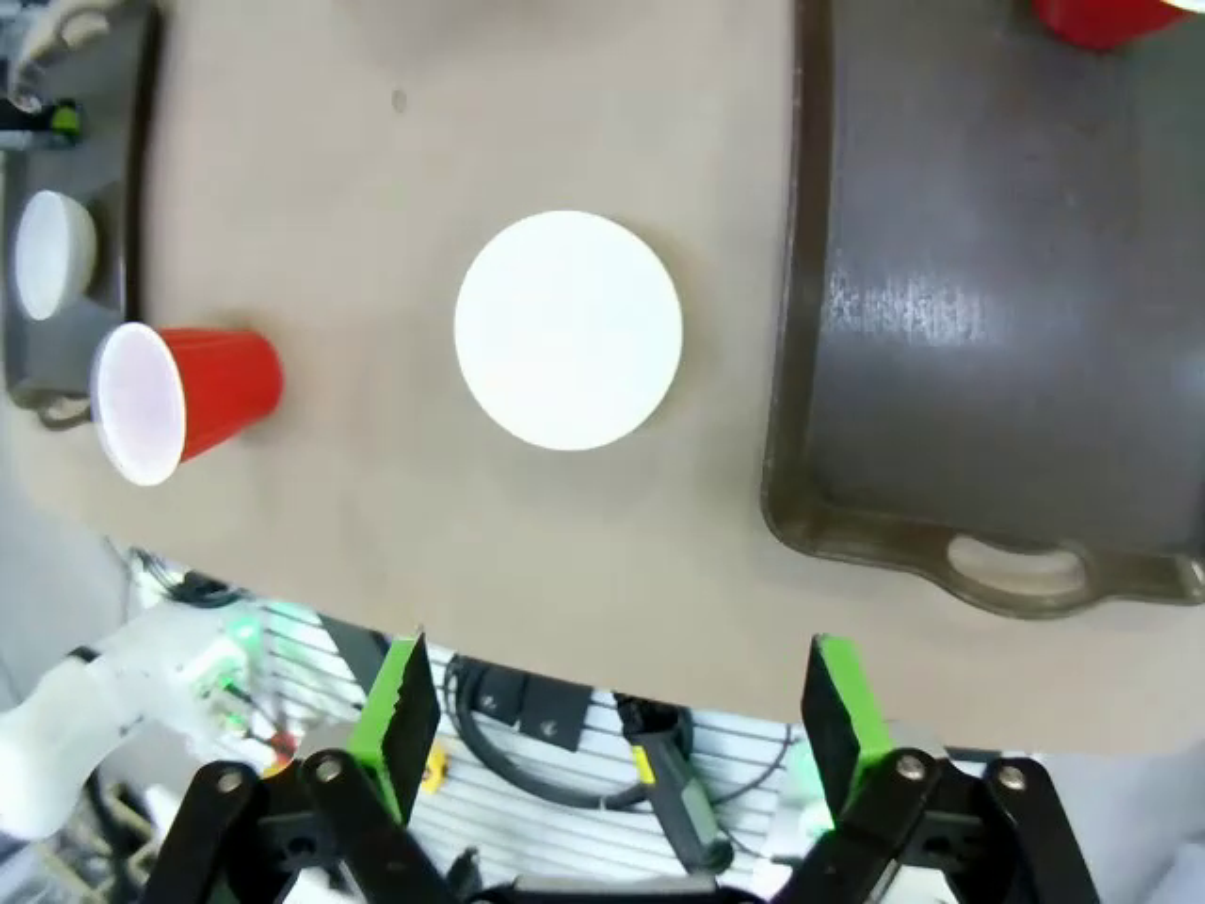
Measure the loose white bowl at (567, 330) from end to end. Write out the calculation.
Real span ≈ 11.2 cm
Opposite edges: (568, 211), (568, 449)
Apparent span = 449 − 211 = 238 px
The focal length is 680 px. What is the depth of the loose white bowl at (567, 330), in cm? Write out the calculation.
Depth = focal length × real span / apparent span = 680 × 11.2 / 238 = 32.0 cm
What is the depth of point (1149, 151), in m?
0.239
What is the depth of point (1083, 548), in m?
0.305
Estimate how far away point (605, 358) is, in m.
0.312
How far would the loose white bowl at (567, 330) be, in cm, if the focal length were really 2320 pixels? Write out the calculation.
Depth = focal length × real span / apparent span = 2320 × 11.2 / 238 = 109.2 cm
